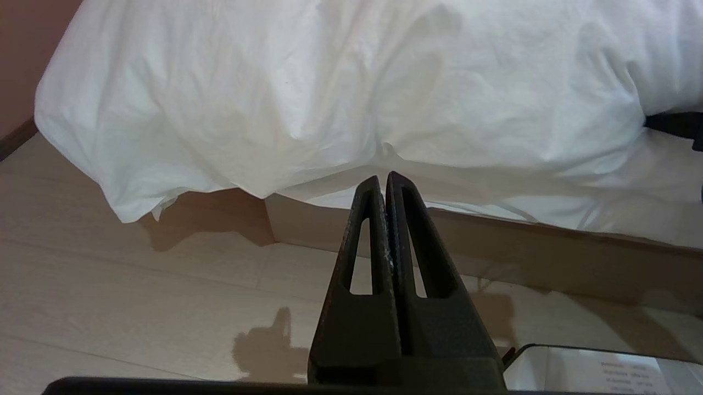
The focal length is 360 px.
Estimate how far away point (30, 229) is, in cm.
86.4
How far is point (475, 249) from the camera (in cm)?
73.3
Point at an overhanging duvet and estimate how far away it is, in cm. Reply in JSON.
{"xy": [330, 83], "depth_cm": 38.4}
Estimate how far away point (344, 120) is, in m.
0.396
